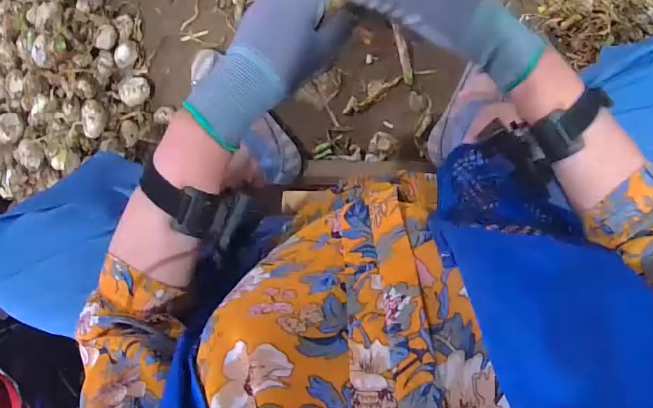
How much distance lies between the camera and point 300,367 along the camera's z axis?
0.635ft

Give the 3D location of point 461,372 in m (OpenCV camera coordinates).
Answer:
(0.056, 0.079, 0.179)

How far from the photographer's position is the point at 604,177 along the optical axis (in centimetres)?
27.2

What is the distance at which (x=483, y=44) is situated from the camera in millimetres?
273

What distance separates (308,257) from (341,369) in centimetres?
7.5

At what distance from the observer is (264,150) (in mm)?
610

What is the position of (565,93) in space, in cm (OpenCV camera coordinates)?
(17.1, -7.9, 26.8)

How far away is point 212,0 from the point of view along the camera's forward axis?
64.2cm

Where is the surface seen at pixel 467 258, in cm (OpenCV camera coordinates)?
(6.2, 2.6, 18.6)

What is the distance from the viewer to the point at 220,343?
21.2 centimetres

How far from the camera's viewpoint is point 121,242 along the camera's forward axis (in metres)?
0.308

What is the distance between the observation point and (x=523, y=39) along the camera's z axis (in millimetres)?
266

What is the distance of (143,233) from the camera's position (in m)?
0.303
